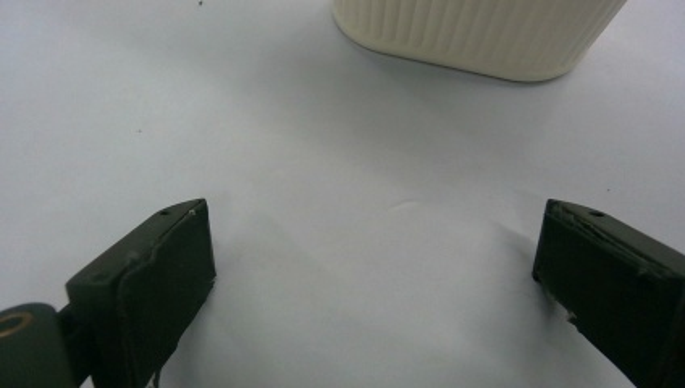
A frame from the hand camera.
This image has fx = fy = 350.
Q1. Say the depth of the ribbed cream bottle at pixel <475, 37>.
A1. That's 11.5 cm.

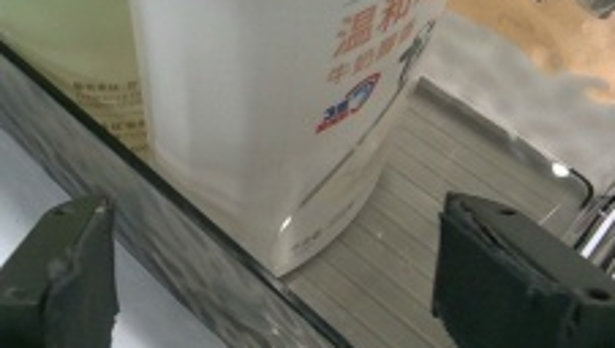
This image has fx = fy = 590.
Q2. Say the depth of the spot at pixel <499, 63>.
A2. That's 24.8 cm.

